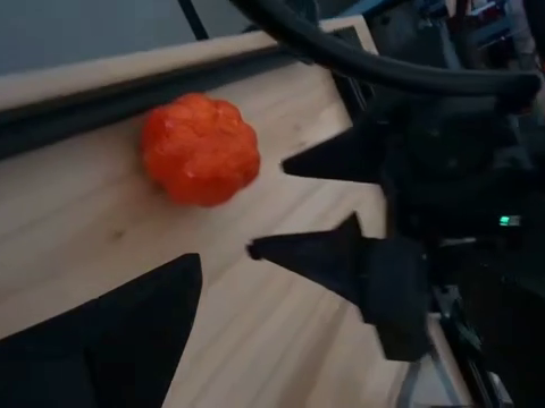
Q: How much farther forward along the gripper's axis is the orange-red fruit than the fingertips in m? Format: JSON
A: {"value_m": 0.122}
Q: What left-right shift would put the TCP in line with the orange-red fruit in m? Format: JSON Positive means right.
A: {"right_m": -0.071}
